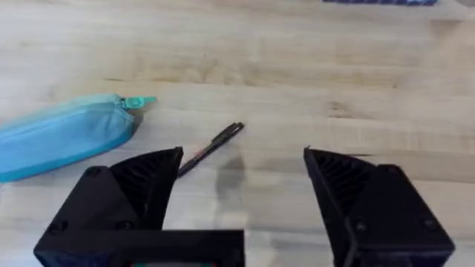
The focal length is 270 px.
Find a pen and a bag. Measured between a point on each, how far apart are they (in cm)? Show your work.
Pen: at (233, 129), depth ≈ 42.1 cm
Bag: at (83, 127), depth ≈ 36.2 cm
Difference in the image plane ≈ 19.8 cm
Depth difference = 42.1 - 36.2 = 5.9 cm
Total distance = √(difference in the image plane² + depth difference²) = √(19.8² + 5.9²) = 20.7 cm
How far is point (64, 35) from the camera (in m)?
0.469
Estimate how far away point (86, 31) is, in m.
0.470
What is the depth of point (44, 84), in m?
0.452
